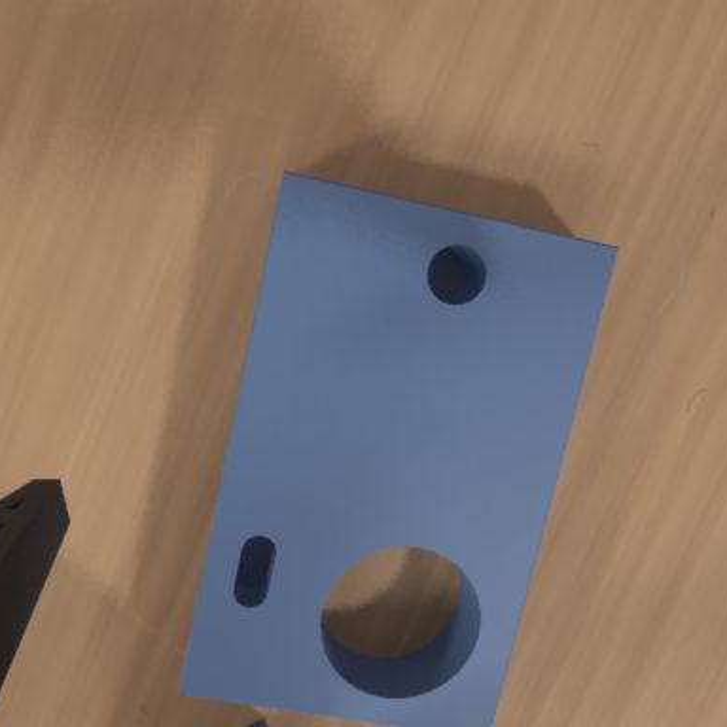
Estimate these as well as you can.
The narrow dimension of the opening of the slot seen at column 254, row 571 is 0.007 metres.
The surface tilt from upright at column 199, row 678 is 90°.
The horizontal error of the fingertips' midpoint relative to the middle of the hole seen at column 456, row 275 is 0.036 metres.
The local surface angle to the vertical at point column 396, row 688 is 1°.
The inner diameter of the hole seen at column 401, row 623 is 0.033 metres.
